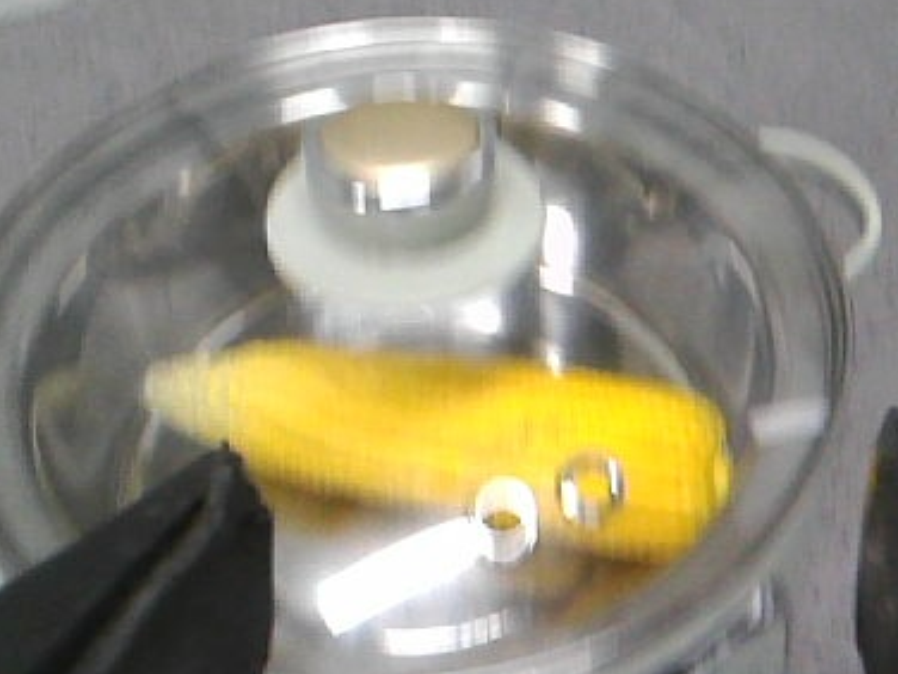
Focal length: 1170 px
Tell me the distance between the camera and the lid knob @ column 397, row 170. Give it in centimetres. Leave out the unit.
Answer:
27
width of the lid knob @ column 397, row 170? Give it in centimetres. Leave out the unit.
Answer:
4
